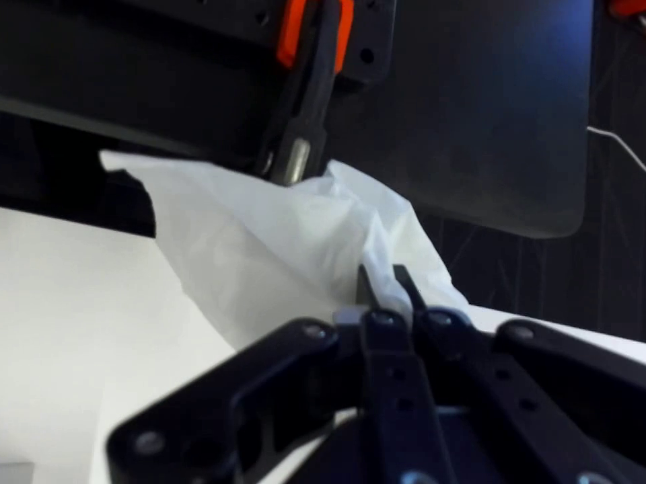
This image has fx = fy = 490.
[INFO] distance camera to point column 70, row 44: 169 mm
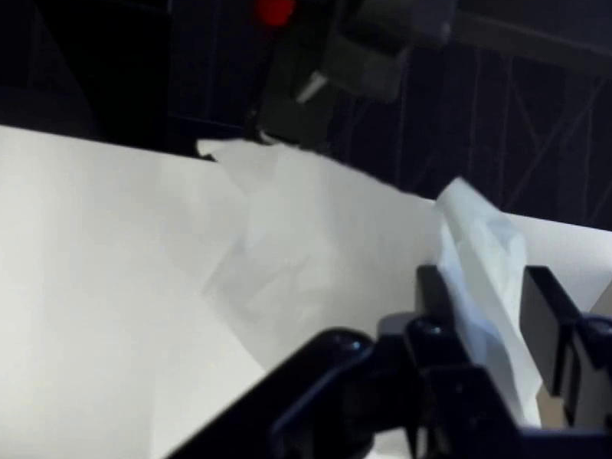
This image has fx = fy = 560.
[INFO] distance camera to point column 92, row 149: 259 mm
